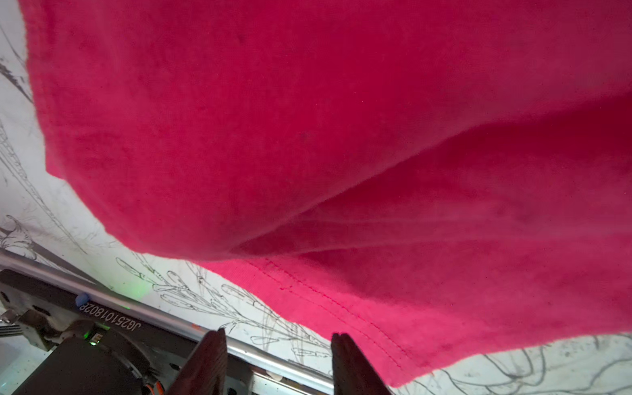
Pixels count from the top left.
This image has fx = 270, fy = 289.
> The point at (65, 340) or the point at (520, 145), farther from camera?
The point at (65, 340)
> The point at (415, 99) or the point at (115, 161), farther from camera?
The point at (115, 161)
> The point at (204, 291) or the point at (46, 53), farther from camera?
The point at (204, 291)
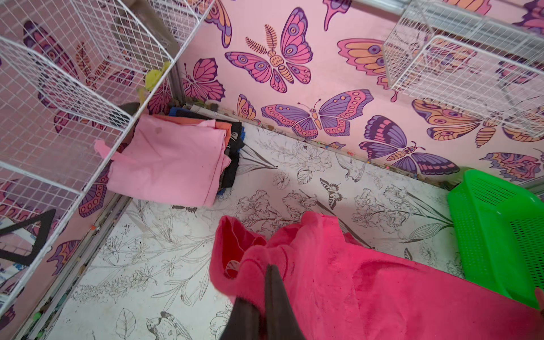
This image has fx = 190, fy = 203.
> The point at (143, 306) or the point at (196, 51), farther from camera?
The point at (196, 51)
> The point at (414, 135) or the point at (69, 61), farther from camera?
The point at (414, 135)
> The point at (165, 98) or the point at (87, 307), farther from camera?
The point at (165, 98)
